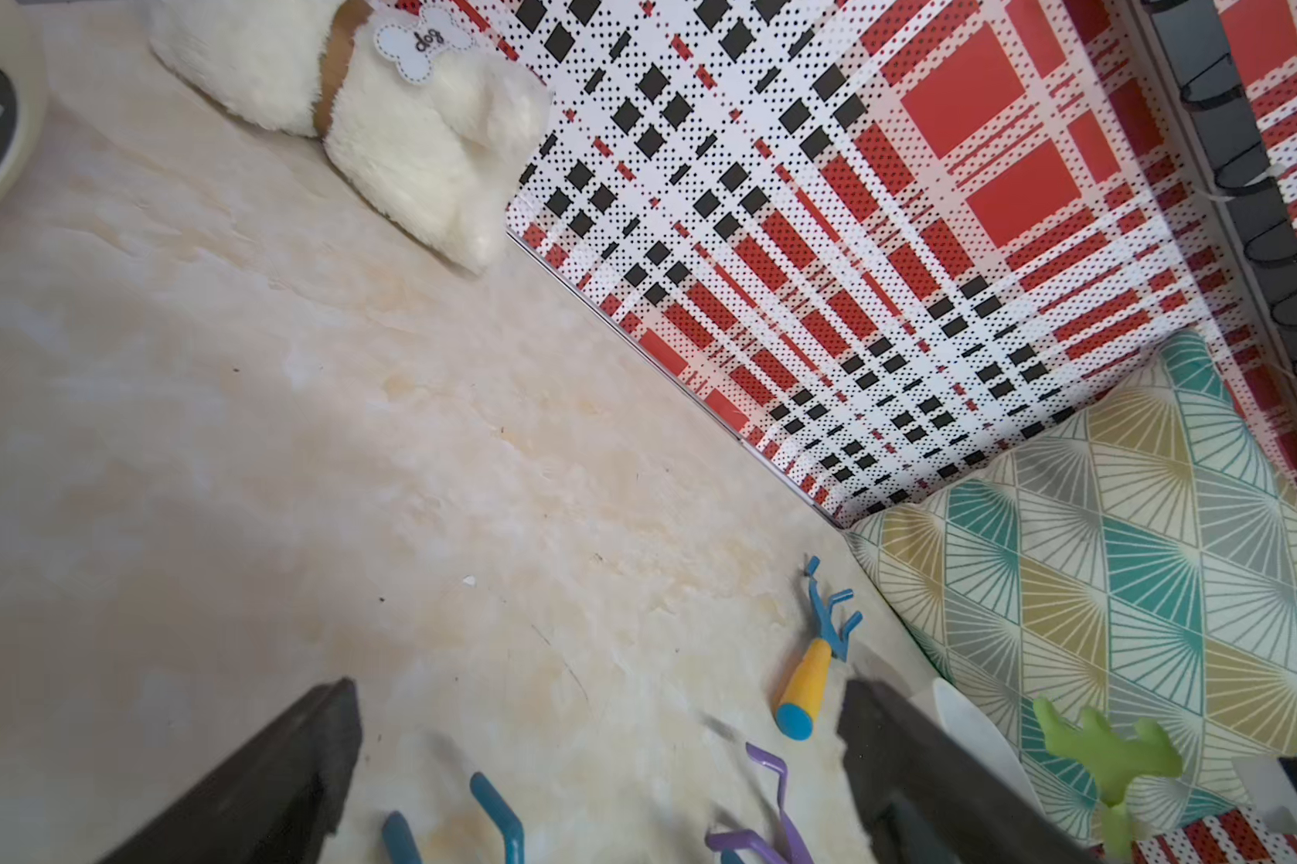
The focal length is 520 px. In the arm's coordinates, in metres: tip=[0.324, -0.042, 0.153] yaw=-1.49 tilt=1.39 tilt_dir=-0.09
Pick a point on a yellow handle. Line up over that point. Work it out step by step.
Yellow handle: pixel (801, 699)
Where the gripper would land: (294, 859)
Gap right in the picture ≈ 0.303 m
Gap up in the picture ≈ 0.118 m
Picture right, in the arm's axes = (cos(yaw), sin(yaw)) = (cos(-1.49), sin(-1.49)) = (0.081, -0.997)
Picture up, in the arm's axes = (-sin(yaw), cos(yaw)) = (0.997, 0.081)
Move = gap right * picture right + gap up * picture up = 0.303 * (0.081, -0.997) + 0.118 * (0.997, 0.081) = (0.142, -0.293) m
Goal = tip + move = (0.324, -0.042) + (0.142, -0.293) = (0.466, -0.335) m
Distance to move = sqrt(0.142^2 + (-0.293)^2) = 0.326 m
Lined up before moving (within 0.02 m)? 0.326 >= 0.02, so no
